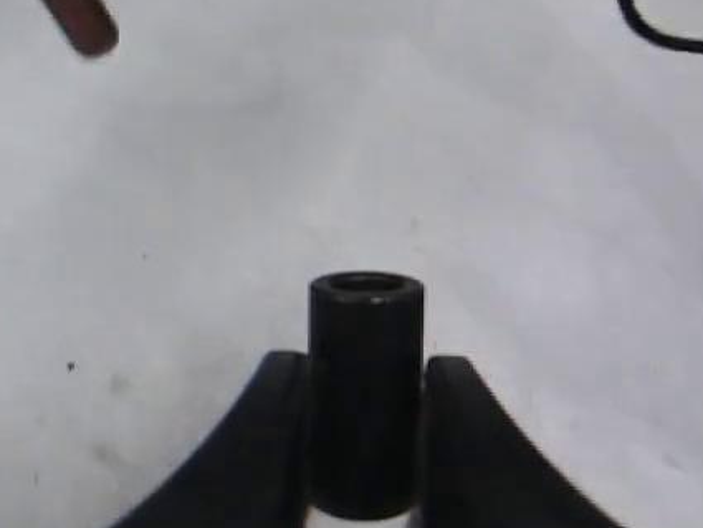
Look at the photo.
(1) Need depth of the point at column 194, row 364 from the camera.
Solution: 0.377 m.
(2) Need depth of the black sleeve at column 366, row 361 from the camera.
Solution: 0.112 m.
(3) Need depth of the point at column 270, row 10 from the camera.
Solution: 0.496 m.
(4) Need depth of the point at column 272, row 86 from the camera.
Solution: 0.468 m.
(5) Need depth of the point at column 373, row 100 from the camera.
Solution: 0.487 m.
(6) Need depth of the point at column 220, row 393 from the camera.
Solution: 0.375 m.
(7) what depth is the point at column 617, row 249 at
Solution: 0.491 m.
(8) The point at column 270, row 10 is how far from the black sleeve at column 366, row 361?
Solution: 0.423 m.
